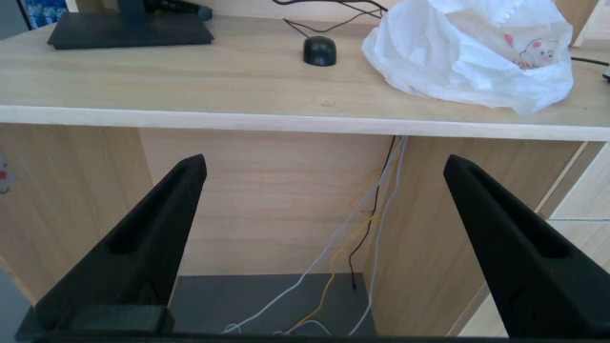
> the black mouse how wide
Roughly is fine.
About 5 centimetres across.
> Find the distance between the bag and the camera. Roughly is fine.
Approximately 32 centimetres.
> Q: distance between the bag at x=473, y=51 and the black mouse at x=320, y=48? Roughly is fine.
23 centimetres
